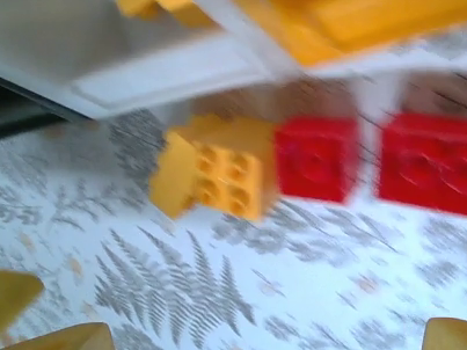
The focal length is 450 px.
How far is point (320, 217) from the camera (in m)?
0.23
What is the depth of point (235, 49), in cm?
16.0
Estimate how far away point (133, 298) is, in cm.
33.8
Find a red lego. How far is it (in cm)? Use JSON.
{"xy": [446, 163], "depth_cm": 16.3}
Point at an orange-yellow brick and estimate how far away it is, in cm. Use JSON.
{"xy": [238, 181], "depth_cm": 19.0}
